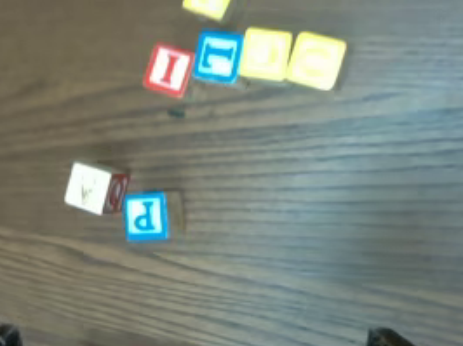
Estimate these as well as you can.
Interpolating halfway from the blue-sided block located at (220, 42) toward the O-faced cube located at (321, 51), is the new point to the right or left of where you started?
Right
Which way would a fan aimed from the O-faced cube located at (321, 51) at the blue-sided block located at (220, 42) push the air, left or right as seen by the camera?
Left
